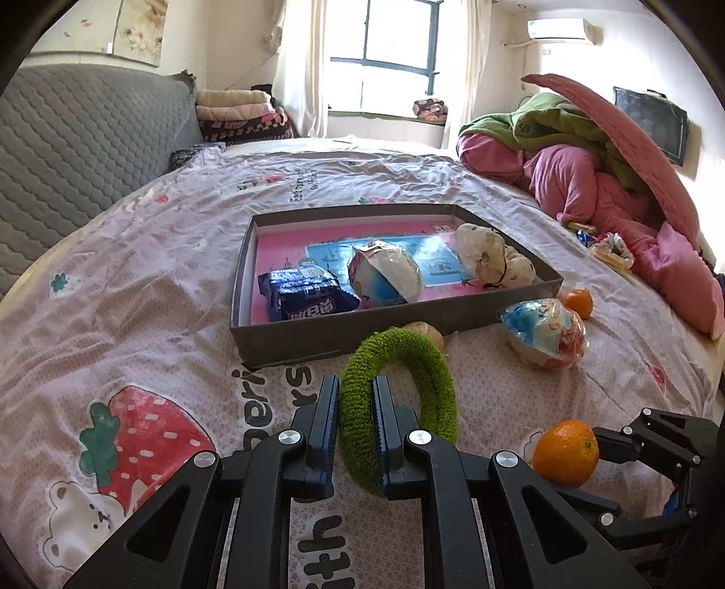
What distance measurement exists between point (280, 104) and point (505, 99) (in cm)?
257.1

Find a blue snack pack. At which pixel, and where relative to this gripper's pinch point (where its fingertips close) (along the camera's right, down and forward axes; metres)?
[302,295], offset (-0.040, -0.046, 0.068)

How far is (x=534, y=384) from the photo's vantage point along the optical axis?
16.8 cm

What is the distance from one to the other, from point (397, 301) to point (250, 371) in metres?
0.112

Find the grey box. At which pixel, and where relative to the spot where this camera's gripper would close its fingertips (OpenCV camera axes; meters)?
(394,317), offset (0.025, -0.030, 0.057)

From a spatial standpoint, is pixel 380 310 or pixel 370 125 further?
pixel 370 125

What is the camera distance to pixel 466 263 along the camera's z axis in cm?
26.2

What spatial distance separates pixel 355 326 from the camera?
183 mm

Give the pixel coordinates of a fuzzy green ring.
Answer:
[399,403]

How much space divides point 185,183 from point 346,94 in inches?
121.22

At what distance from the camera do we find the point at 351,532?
10.4 cm

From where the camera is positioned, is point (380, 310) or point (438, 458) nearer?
point (438, 458)

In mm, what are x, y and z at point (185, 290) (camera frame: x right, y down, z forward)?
(-167, -20, 234)

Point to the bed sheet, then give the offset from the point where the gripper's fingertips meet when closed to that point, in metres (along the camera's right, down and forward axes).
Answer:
(136, 281), offset (-0.241, -0.067, 0.103)

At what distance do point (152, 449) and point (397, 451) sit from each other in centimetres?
13.6

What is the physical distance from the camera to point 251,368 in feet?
0.590

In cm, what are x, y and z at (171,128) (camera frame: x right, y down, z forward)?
(-89.2, -86.9, 89.5)

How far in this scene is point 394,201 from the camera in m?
0.491

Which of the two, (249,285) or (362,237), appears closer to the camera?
(249,285)

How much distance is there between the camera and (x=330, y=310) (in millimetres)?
211

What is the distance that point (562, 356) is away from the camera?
15.5cm
